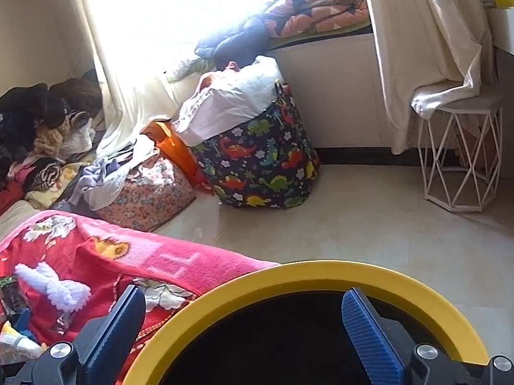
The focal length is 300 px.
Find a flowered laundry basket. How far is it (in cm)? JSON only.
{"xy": [265, 162], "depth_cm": 117.2}
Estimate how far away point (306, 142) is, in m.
1.30
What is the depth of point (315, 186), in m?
1.38
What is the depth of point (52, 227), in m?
0.65
